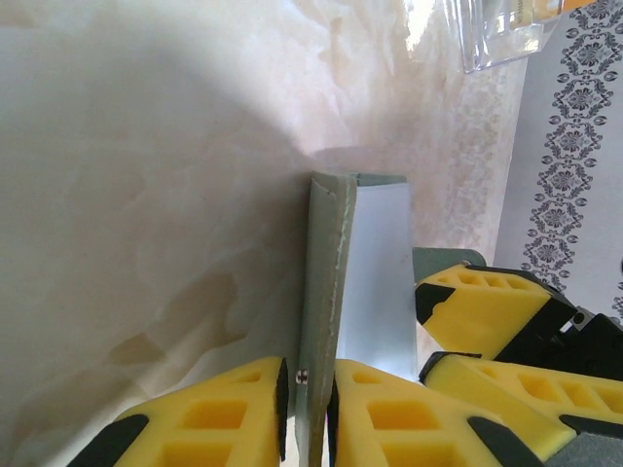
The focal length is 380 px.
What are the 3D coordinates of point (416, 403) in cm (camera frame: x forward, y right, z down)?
(6.9, 2.0, 3.0)

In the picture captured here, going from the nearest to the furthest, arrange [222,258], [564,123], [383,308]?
[222,258]
[383,308]
[564,123]

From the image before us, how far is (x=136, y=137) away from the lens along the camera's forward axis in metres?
0.08

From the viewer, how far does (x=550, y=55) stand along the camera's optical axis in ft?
1.83

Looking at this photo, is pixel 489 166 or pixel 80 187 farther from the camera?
pixel 489 166

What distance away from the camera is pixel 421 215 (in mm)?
255

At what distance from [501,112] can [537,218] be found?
0.873 ft

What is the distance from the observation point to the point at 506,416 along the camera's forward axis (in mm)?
112

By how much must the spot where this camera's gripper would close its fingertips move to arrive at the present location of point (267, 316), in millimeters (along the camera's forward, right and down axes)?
(39, -14, -7)

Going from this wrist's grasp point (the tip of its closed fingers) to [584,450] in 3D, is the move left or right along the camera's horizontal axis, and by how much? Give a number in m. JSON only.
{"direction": "right", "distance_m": 0.076}

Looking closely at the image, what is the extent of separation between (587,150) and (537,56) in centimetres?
15.7

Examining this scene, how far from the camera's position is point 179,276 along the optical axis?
0.10 metres

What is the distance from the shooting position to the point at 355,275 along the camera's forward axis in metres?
0.14

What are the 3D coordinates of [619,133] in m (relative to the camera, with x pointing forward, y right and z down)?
(0.536, 0.445, -0.146)

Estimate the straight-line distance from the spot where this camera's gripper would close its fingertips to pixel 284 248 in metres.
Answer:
0.05

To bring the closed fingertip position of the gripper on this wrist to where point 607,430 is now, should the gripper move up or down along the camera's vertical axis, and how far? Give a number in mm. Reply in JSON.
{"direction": "down", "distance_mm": 19}

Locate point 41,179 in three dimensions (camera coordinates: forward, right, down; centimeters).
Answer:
(6.8, -4.7, -1.0)

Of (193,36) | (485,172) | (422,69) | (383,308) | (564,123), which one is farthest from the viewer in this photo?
(564,123)

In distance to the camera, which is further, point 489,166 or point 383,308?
point 489,166

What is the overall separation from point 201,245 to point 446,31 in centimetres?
21.3

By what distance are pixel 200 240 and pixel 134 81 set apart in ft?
0.13

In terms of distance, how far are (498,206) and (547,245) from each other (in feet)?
0.49

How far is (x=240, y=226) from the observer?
0.11 m

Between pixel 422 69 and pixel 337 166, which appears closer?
pixel 337 166

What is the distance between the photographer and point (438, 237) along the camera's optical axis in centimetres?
30.2

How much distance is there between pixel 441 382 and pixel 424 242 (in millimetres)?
158

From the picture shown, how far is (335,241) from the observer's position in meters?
0.07
